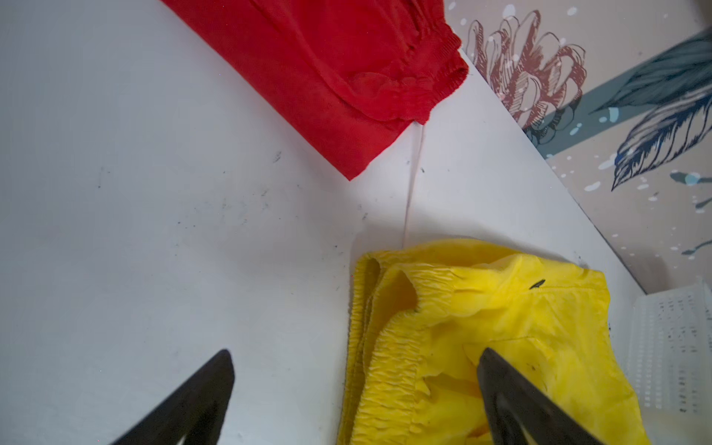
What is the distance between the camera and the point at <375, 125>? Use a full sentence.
Relative to the camera, the point at <375, 125> sits at a depth of 25.3 cm.
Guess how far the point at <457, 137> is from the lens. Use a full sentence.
The depth of the point at <457, 137> is 36.6 cm.
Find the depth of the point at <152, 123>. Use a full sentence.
As far as I can tell, the point at <152, 123> is 18.1 cm from the camera.
